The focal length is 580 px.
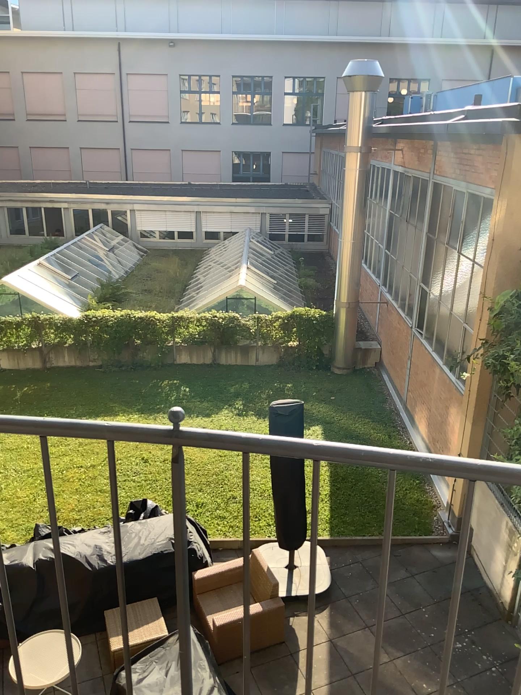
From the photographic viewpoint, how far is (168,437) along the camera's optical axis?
1.02 metres

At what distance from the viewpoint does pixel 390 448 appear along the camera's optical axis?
5.27 ft

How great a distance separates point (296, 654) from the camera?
1.13 metres

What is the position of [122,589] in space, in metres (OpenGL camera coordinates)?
(-0.28, -0.49, -1.15)

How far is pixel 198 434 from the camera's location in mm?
1022

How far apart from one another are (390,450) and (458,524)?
191 mm

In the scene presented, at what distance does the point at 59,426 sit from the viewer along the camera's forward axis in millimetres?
1045

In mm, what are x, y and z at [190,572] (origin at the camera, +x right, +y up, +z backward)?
(-141, -448, -1138)

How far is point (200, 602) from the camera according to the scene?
1151 millimetres

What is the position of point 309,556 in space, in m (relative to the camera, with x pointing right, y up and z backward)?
(0.09, -0.39, -1.06)

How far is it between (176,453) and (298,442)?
0.22m

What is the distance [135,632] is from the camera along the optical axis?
1176 mm

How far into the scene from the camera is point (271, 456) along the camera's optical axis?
39.9 inches

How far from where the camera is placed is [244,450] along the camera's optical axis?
104 cm
